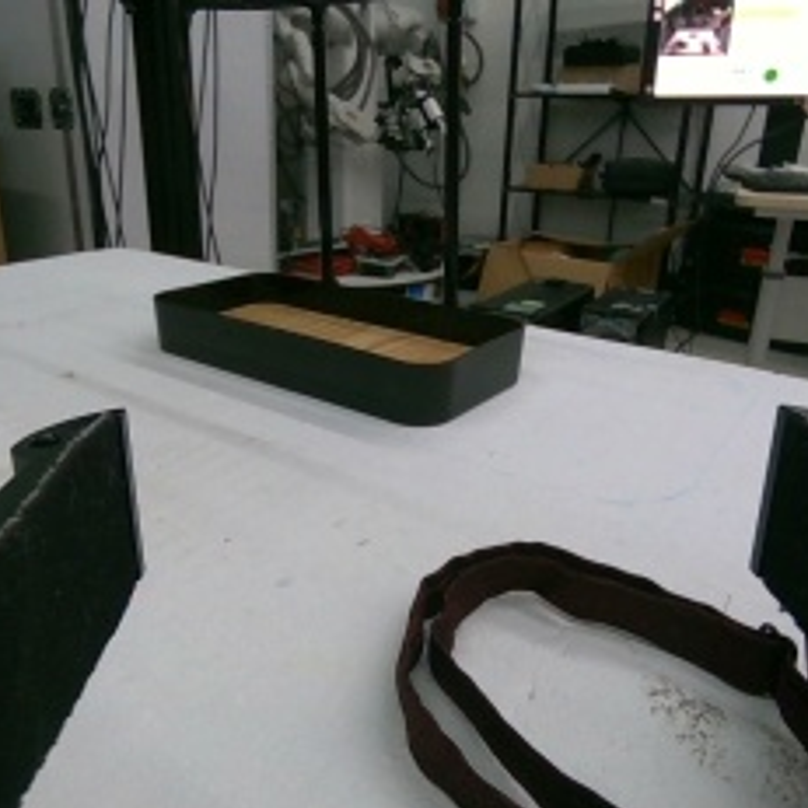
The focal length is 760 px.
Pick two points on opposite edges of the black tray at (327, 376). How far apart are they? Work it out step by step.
True size ≈ 20.0 cm
Opposite edges: (157, 305), (512, 383)
Size in pixels = √((512 - 157)² + (383 - 305)²) = 363 px
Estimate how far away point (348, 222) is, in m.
3.111
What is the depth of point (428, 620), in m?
0.199
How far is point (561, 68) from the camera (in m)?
2.969
